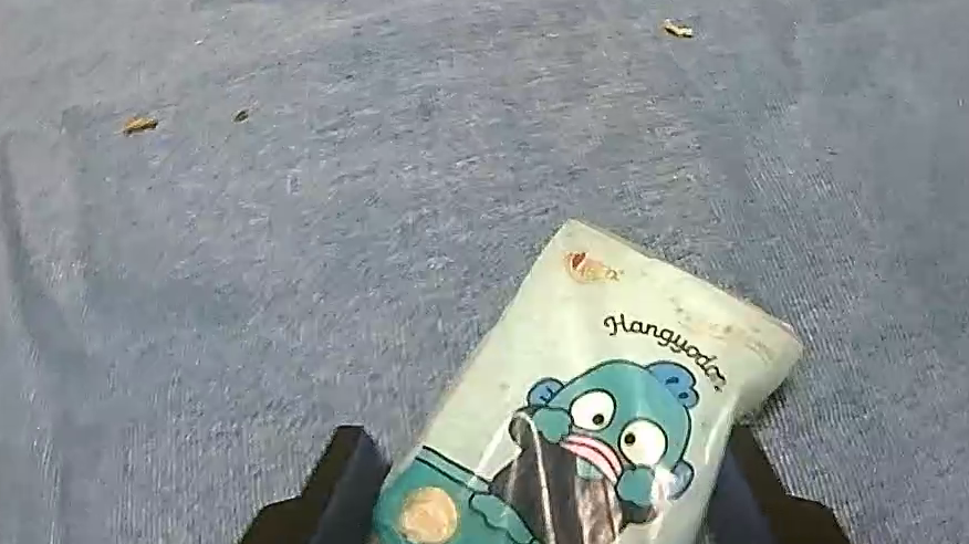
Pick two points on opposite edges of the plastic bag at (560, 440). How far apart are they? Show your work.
True size ≈ 5.0 cm
Opposite edges: (452, 386), (703, 512)
Size in pixels = √((703 − 452)² + (512 − 386)²) = 281 px
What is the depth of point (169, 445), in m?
0.13
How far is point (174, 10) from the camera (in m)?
0.22
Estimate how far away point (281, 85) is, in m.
0.19
